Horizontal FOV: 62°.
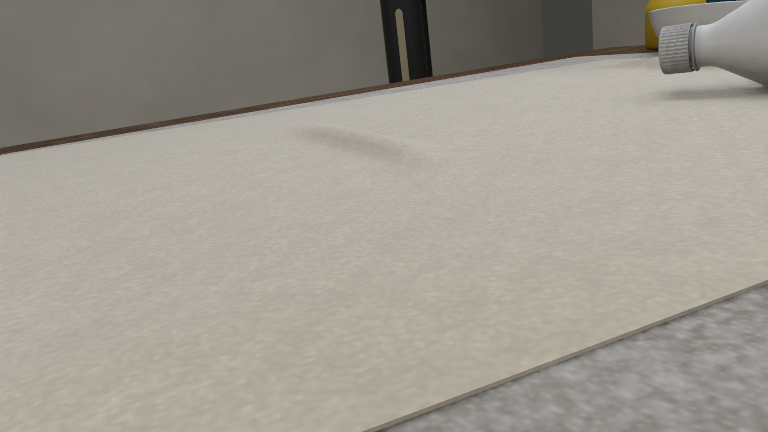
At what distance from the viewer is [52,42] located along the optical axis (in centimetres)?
232.1

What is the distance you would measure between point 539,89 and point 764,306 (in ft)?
1.862

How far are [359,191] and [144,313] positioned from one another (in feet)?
0.475

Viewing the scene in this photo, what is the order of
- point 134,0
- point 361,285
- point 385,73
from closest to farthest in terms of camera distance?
point 361,285 → point 134,0 → point 385,73

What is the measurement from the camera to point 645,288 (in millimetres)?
167

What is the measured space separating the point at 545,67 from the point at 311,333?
0.931m

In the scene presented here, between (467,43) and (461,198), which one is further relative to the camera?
(467,43)

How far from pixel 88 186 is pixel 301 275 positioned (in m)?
0.283

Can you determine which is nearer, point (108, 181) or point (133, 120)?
point (108, 181)

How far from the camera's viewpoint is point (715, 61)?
0.493 m

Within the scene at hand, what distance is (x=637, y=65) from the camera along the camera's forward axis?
0.794m

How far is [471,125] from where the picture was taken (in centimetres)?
49.3

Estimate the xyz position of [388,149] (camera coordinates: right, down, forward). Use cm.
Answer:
(0.3, -4.1, 40.0)

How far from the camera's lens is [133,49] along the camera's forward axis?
247.1cm

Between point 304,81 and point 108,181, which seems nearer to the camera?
point 108,181

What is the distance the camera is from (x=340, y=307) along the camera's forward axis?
0.180m

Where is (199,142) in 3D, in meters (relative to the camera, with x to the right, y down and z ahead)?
(-0.172, -0.068, 0.597)

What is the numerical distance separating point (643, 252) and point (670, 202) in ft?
0.184

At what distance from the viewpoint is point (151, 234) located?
28.6cm

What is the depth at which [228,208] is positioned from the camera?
317 mm

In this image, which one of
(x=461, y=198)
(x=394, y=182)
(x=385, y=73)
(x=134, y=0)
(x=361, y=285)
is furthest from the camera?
(x=385, y=73)

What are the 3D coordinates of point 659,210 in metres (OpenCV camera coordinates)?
(0.099, -0.002, 0.231)

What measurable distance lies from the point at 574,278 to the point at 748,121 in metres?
0.261
